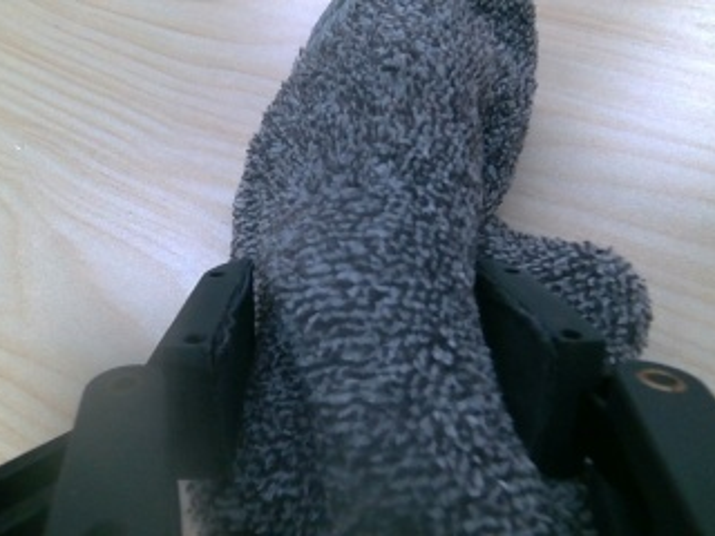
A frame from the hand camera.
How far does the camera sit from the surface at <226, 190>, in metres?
0.149 m
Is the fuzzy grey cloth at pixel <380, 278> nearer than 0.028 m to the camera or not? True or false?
false
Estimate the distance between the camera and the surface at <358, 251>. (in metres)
0.069 m
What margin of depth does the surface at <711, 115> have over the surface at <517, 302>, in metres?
0.079 m
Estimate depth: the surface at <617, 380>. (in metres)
0.068 m
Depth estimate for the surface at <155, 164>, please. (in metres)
0.155 m
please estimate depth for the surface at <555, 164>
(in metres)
0.151 m
